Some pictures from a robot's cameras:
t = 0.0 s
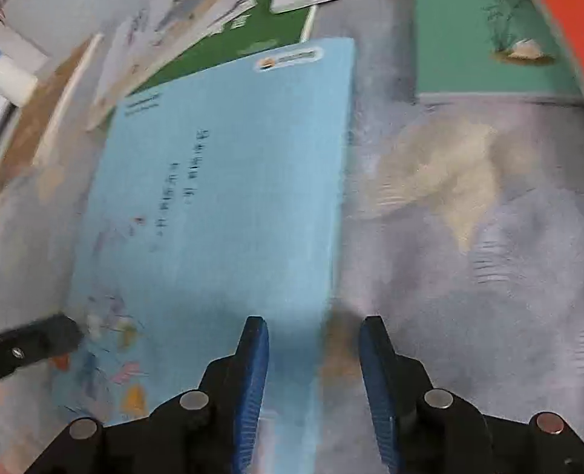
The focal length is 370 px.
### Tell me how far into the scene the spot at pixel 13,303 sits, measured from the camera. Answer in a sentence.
I'd say 257 millimetres.

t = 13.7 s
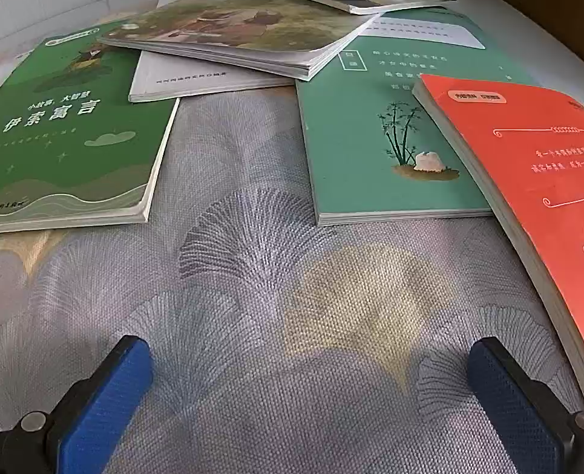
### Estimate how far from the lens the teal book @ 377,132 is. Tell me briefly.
Depth: 162 millimetres.

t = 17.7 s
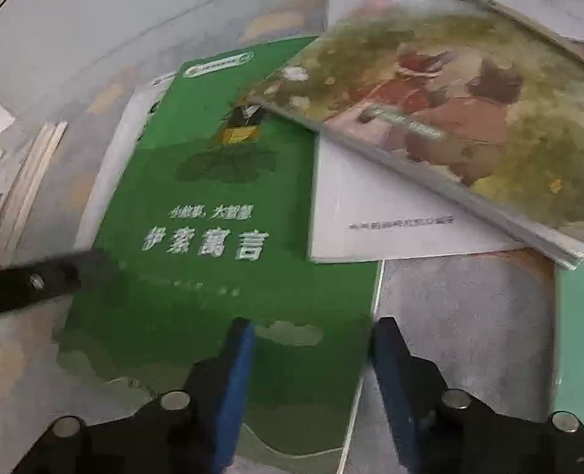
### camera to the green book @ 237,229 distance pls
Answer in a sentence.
It's roughly 164 millimetres from the lens.

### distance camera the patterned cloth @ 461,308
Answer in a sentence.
It's 117 millimetres away.

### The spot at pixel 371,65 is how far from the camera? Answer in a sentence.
It's 171 millimetres away.

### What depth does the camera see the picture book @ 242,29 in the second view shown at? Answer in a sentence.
The depth is 208 millimetres.

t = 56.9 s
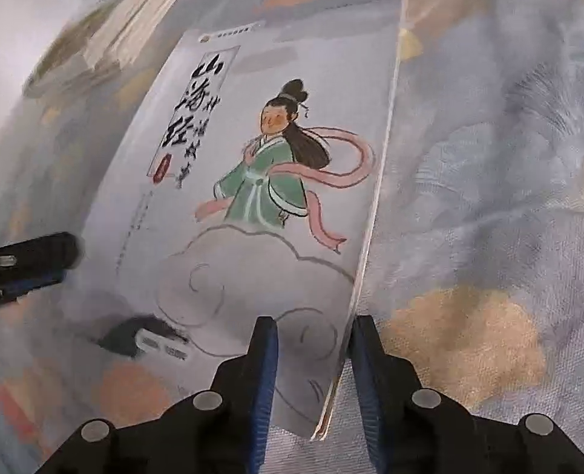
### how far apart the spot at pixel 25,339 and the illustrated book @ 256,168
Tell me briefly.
Just about 206 millimetres.

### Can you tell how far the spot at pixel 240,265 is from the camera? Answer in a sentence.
It's roughly 147 millimetres from the lens.

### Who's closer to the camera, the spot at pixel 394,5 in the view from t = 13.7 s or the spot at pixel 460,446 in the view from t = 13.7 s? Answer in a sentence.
Pretty sure it's the spot at pixel 460,446 in the view from t = 13.7 s.

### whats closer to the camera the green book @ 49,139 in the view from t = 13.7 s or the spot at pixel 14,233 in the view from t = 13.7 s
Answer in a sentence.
The spot at pixel 14,233 in the view from t = 13.7 s is nearer.

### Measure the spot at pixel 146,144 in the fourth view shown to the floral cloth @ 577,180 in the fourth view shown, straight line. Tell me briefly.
220 millimetres or so.

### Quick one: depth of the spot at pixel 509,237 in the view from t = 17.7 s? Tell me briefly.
Roughly 117 millimetres.

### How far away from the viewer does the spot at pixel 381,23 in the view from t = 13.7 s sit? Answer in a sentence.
Its depth is about 234 millimetres.

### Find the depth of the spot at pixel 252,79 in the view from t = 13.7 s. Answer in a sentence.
The depth is 187 millimetres.

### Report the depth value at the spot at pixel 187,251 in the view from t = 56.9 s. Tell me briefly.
About 163 millimetres from the camera.

